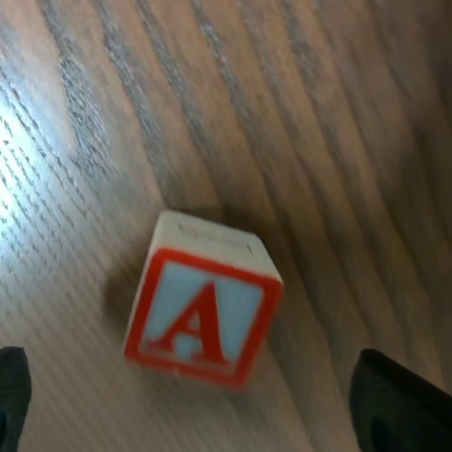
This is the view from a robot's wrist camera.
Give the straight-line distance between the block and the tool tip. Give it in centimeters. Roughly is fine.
2 cm
